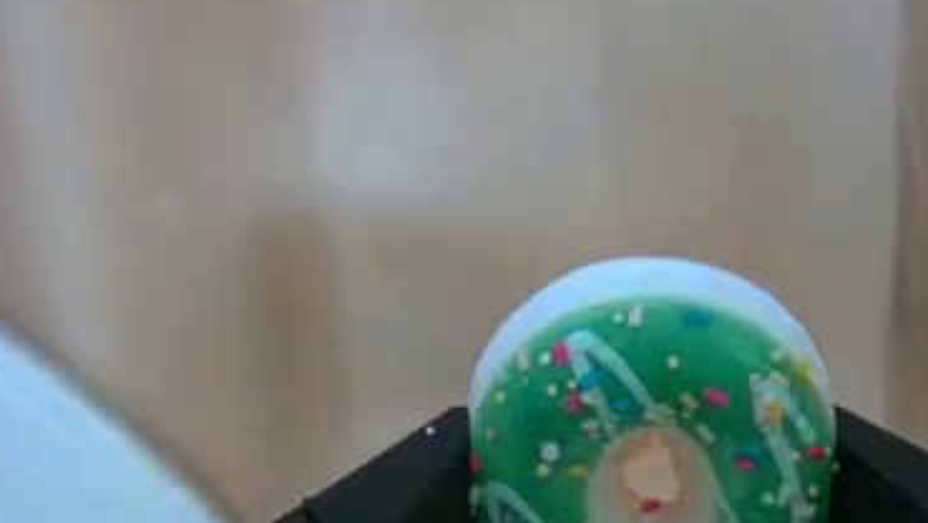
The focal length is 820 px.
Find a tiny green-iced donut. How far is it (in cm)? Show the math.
Location: (650, 398)
Endpoints: (474, 473), (831, 473)
Size in pixels = 831 - 474 = 357 px
Real size ≈ 3.9 cm
Distance = focal length × real size / size in pixels = 820 × 3.9 / 357 = 9.0 cm
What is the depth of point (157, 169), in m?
0.13
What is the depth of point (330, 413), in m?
0.14
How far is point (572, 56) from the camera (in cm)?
12.3
